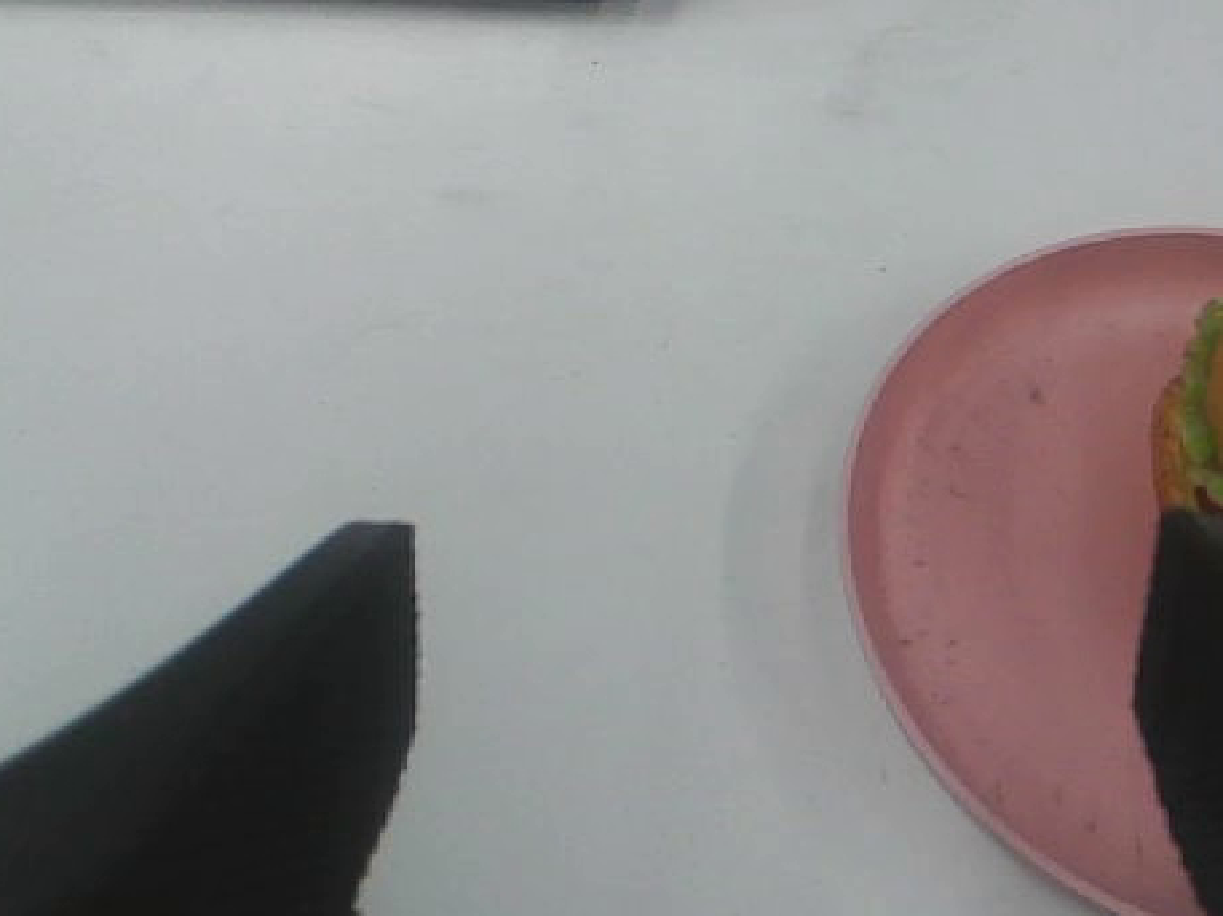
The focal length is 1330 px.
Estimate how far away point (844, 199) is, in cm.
47.6
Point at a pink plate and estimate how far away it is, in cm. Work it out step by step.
Position in the image: (1002, 480)
Edges: (1013, 844), (1082, 243)
Size in the image = √((1082 − 1013)² + (844 − 243)²) = 605 px
Physical size ≈ 17.5 cm
Distance from the camera = focal length × physical size / size in the image = 1330 × 17.5 / 605 = 38.5 cm
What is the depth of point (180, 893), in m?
0.07
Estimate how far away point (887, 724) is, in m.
0.36
